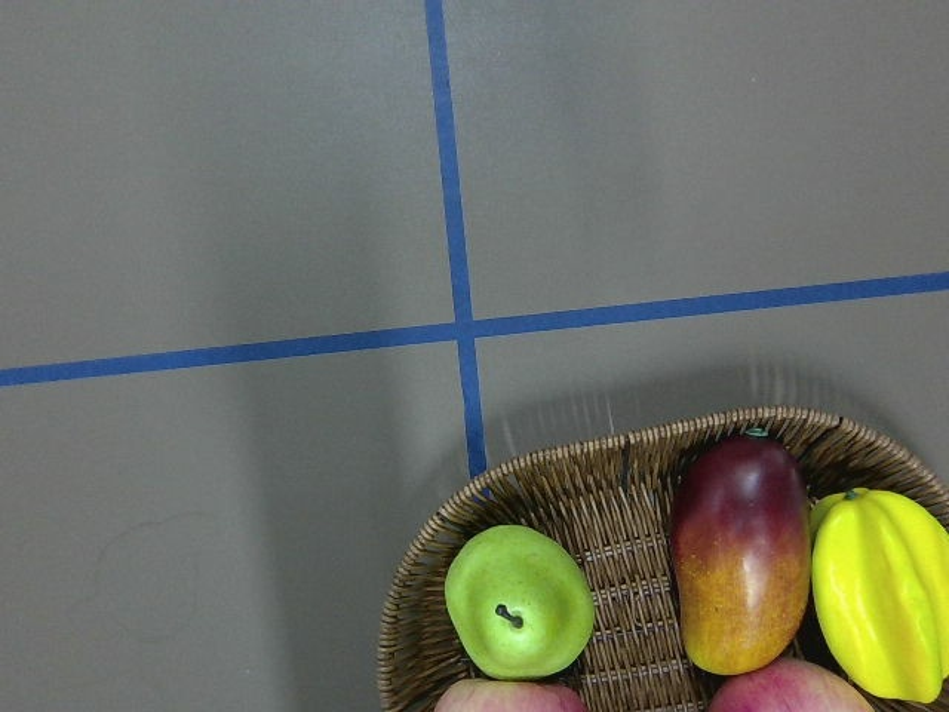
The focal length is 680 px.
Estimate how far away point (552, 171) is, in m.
0.387
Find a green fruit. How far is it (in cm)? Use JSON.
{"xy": [518, 600], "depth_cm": 31.5}
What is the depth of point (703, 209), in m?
0.384
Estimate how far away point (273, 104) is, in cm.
39.3
